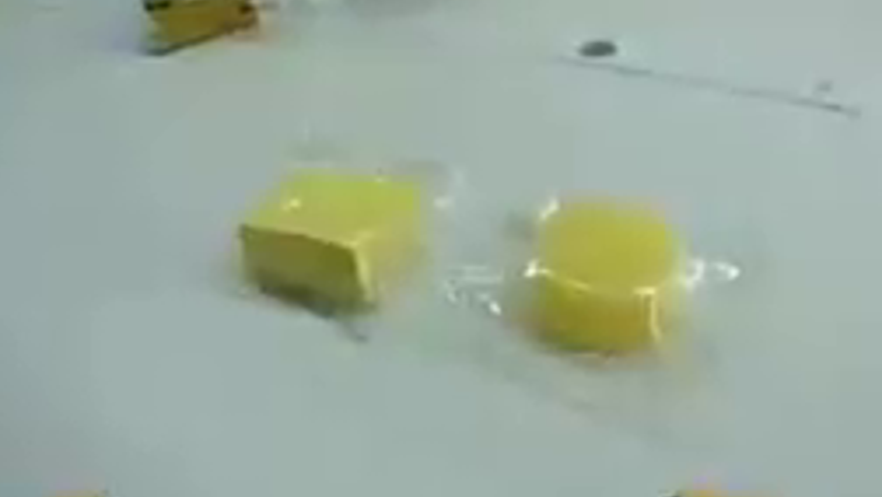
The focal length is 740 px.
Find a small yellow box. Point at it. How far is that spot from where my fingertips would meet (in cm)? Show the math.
Where the fingertips would meet: pixel (451, 484), depth ~ 12.8 cm
Small yellow box: pixel (327, 239), depth ~ 39.5 cm
Ahead = object depth - fingertip depth = 39.5 - 12.8 = 26.7 cm
Right of the fingertips ~ -4.5 cm
Down from the fingertips ~ -2.5 cm
Straight-line distance = sqrt(ahead**2 + right**2 + down**2) = sqrt(26.7**2 + (-4.5)**2 + (-2.5)**2) = 27.2 cm
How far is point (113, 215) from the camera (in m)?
0.54
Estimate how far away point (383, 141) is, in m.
0.57
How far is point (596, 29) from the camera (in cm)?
69.7
